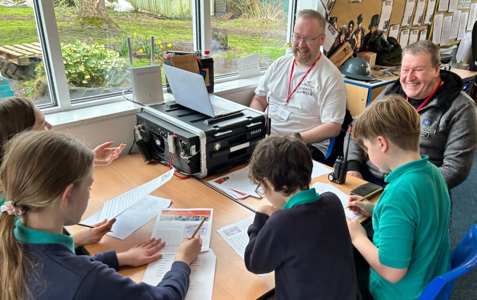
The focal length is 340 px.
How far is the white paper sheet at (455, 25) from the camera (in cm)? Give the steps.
Edge pixels: (457, 10), (451, 39)
True size ≈ 38.9 cm
Size in pixels = √((457 − 451)² + (39 − 10)²) = 30 px
Depth = focal length × true size ÷ size in pixels = 340 × 38.9 ÷ 30 = 440.9 cm
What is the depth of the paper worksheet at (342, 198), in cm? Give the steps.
Edge pixels: (316, 182), (361, 217)
True size ≈ 25.9 cm
Size in pixels = √((361 − 316)² + (217 − 182)²) = 57 px
Depth = focal length × true size ÷ size in pixels = 340 × 25.9 ÷ 57 = 154.5 cm
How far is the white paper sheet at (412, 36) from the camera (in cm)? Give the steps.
Edge pixels: (412, 29), (411, 44)
True size ≈ 18.1 cm
Size in pixels = √((412 − 411)² + (44 − 29)²) = 15 px
Depth = focal length × true size ÷ size in pixels = 340 × 18.1 ÷ 15 = 410.3 cm
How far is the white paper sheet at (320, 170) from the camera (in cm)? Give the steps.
Edge pixels: (312, 170), (331, 170)
True size ≈ 10.1 cm
Size in pixels = 331 − 312 = 19 px
Depth = focal length × true size ÷ size in pixels = 340 × 10.1 ÷ 19 = 180.7 cm
